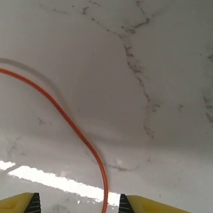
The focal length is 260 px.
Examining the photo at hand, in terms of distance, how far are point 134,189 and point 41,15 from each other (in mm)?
89

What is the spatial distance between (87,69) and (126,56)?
17mm

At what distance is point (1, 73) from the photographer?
0.109m

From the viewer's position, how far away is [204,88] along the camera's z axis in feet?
0.370

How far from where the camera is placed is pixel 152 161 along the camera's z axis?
0.121 metres

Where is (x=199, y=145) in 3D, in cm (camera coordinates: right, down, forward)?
(4.1, 1.7, 11.9)

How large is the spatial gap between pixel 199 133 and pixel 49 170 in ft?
0.231

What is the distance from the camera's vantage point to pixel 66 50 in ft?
0.352

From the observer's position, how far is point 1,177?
0.121 m

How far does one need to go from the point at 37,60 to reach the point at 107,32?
1.25 inches

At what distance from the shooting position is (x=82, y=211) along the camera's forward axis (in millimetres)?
127

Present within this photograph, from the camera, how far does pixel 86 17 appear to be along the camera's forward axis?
104 millimetres

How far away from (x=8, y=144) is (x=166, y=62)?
0.080 m

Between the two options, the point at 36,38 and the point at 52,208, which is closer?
the point at 36,38

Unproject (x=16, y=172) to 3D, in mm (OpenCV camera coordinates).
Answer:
(-44, 32, 121)

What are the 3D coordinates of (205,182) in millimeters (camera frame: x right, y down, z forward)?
(45, 35, 124)

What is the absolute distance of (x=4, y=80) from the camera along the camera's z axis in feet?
0.359

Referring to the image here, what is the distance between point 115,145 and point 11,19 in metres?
0.071

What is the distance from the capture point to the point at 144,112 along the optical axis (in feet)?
0.377
